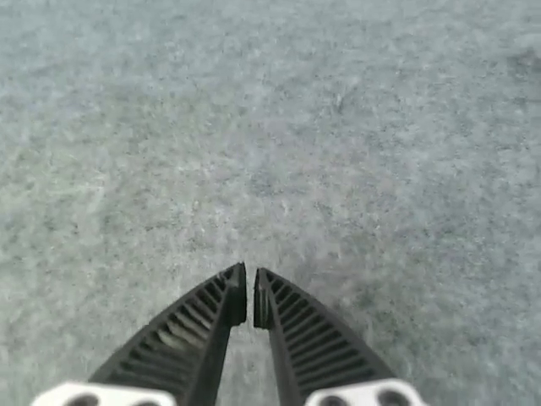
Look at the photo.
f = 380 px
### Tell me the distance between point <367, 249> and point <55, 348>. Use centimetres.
15 centimetres

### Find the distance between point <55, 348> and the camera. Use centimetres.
17 centimetres

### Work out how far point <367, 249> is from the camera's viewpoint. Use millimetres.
188 millimetres

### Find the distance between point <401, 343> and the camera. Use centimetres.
17 centimetres

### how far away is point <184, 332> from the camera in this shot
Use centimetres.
10 centimetres

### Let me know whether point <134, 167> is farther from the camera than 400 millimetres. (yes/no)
no

